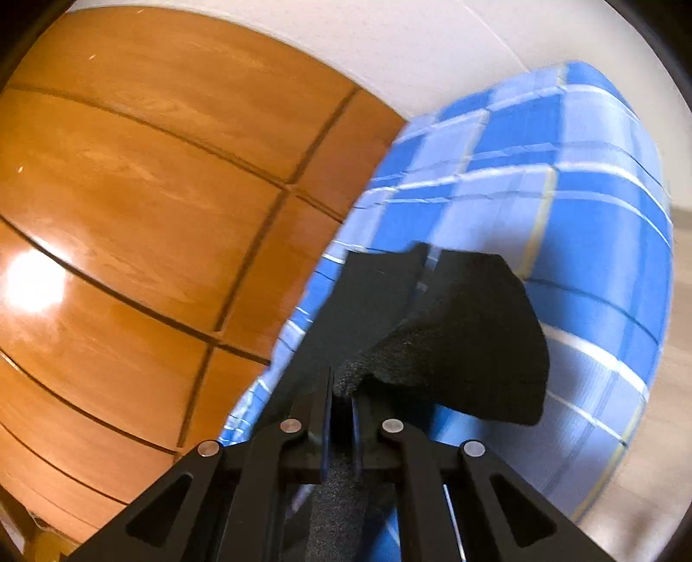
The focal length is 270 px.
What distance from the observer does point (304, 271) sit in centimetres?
54.3

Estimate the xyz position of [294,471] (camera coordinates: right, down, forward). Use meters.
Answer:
(-0.014, 0.049, 0.063)

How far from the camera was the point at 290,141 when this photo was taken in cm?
46.7

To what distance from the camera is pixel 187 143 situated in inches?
15.19

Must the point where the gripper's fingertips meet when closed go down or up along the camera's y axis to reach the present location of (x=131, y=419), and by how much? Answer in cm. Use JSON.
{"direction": "down", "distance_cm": 25.9}

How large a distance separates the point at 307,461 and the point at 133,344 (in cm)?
56.6

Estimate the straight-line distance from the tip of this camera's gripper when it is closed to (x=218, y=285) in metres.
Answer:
0.432

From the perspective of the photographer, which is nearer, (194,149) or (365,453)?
(365,453)

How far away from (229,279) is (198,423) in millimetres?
355

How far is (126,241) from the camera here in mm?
382

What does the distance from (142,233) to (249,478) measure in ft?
1.730

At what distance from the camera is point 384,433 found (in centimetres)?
7.1

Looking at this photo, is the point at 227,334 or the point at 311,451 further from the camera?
the point at 227,334

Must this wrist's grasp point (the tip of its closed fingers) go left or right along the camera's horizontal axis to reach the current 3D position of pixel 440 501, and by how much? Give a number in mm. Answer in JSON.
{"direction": "right", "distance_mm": 20}

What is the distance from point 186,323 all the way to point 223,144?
0.360 m

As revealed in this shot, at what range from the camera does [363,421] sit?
0.079m

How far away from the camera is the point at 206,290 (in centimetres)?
47.0

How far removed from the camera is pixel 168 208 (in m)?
0.404

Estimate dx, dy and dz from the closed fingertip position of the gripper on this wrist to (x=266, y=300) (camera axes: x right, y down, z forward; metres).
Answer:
(-0.160, -0.032, 0.395)

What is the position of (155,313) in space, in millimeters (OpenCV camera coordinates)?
(-379, 31, 436)

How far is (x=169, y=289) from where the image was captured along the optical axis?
0.439m

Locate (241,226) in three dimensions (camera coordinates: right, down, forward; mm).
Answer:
(-199, -138, 473)

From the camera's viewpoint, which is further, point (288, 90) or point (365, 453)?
point (288, 90)

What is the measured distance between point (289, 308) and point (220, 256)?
177mm

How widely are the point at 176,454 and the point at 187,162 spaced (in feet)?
2.234
